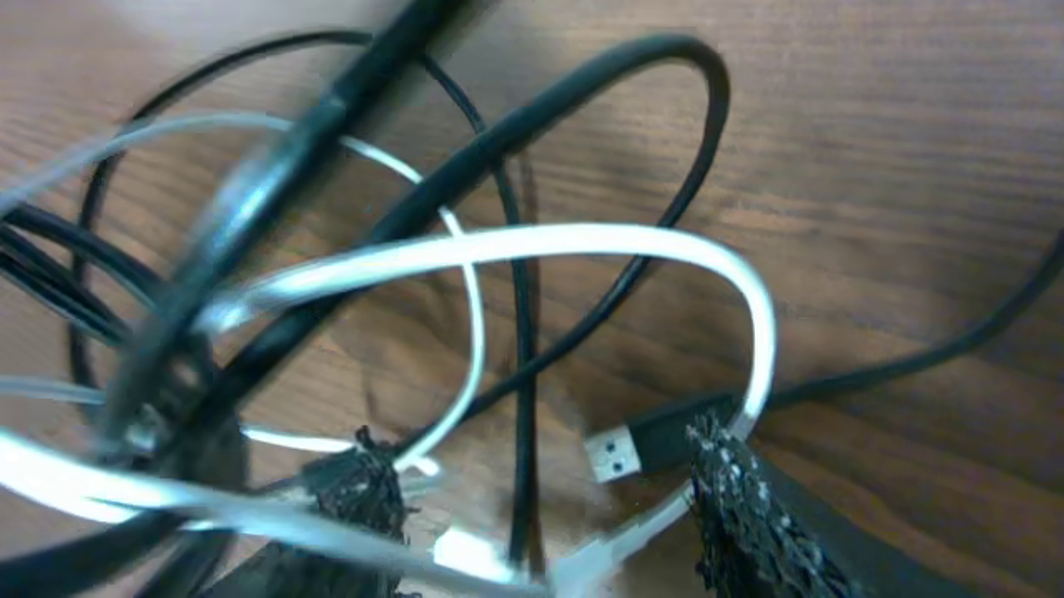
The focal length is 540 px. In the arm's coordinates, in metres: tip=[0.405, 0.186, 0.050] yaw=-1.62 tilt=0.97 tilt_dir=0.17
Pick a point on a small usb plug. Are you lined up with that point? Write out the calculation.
Small usb plug: at (619, 449)
Where the gripper would land, going straight down: (591, 529)
Offset right in the picture ≈ 0.009 m
Offset up in the picture ≈ 0.019 m
Picture right, in the arm's axes = (cos(yaw), sin(yaw)) = (cos(-1.62), sin(-1.62)) = (-0.049, -0.999)
Picture up, in the arm's axes = (-sin(yaw), cos(yaw)) = (0.999, -0.049)
Move = offset right × picture right + offset up × picture up = 0.009 × (-0.049, -0.999) + 0.019 × (0.999, -0.049) = (0.019, -0.010) m
New position = tip + move = (0.405, 0.186) + (0.019, -0.010) = (0.424, 0.176) m
Distance to move = √(0.019² + (-0.010)²) = 0.021 m
Lined up (within 0.02 m)? 0.021 ≥ 0.02, so no
